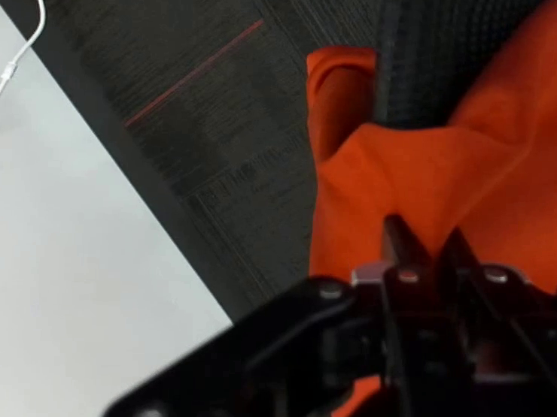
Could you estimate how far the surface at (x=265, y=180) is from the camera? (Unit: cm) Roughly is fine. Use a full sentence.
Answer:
Measured from the camera, the surface at (x=265, y=180) is 129 cm away.
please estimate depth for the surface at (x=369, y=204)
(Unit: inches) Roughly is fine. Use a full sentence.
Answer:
The surface at (x=369, y=204) sits 7 in from the camera.
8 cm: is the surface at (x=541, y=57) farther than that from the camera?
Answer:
Yes
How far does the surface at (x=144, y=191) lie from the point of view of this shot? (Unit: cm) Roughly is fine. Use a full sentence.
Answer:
The surface at (x=144, y=191) has a depth from the camera of 136 cm.
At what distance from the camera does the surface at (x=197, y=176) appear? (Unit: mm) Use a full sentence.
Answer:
The z-distance from the camera to the surface at (x=197, y=176) is 1340 mm.
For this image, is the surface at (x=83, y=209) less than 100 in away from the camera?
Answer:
Yes
